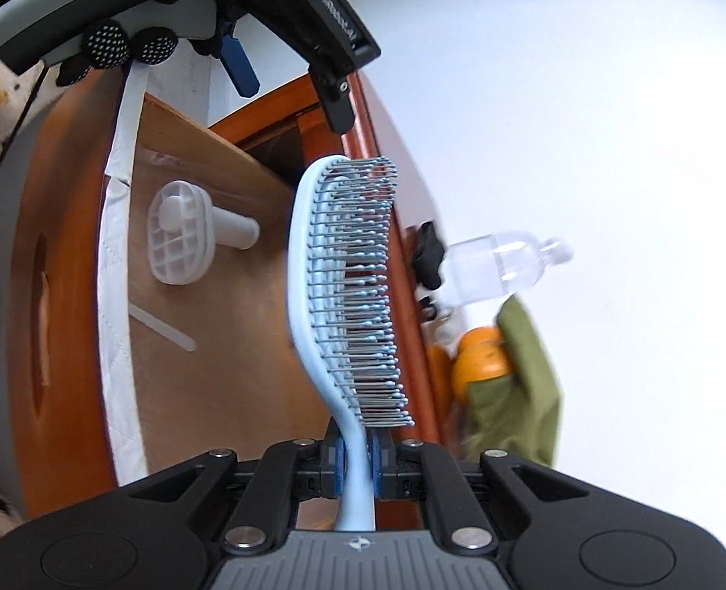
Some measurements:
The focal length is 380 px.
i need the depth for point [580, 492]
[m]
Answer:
0.061
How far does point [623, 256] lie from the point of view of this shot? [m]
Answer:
0.576
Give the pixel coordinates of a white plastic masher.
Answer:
[188, 230]
